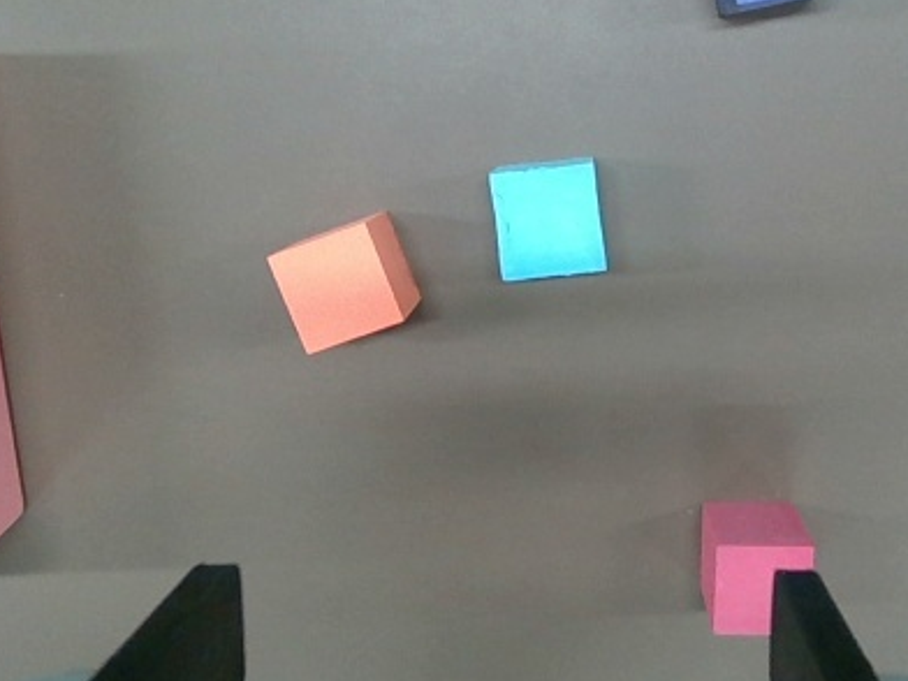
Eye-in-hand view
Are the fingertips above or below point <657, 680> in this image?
Above.
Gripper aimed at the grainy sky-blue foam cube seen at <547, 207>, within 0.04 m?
No.
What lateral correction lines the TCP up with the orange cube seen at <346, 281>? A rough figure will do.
Left by 0.11 m.
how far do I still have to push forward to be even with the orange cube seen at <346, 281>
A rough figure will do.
0.33 m.
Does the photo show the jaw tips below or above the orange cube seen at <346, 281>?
Below.
